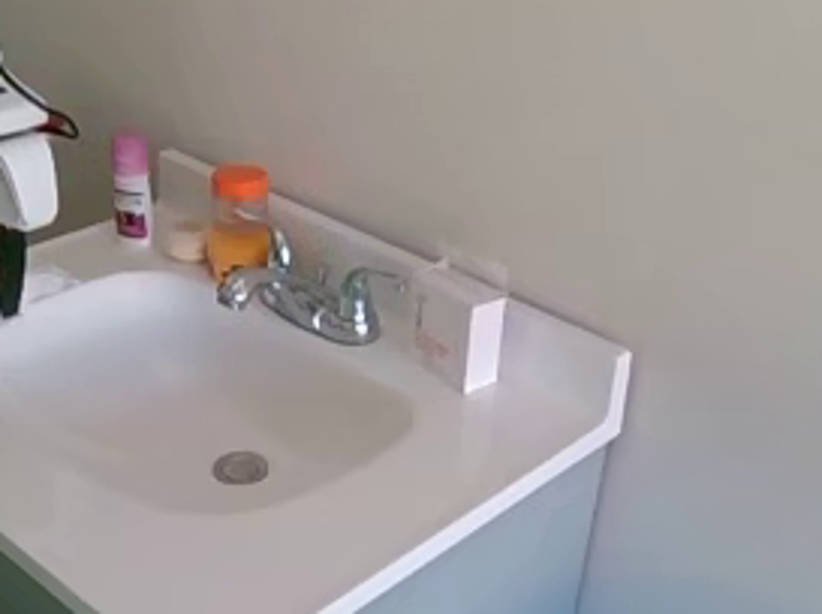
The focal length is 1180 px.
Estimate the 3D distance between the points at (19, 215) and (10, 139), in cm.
6.0
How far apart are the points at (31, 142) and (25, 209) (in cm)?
5.4
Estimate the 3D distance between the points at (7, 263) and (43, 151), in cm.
11.0
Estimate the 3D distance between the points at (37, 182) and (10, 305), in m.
0.132
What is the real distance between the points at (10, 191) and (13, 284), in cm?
10.8
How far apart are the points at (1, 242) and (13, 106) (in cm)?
12.2
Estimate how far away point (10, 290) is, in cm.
106.0
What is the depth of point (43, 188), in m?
0.992
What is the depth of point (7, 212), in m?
0.995
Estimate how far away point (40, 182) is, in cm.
98.8
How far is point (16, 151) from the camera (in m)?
0.967
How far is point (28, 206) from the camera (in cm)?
98.5
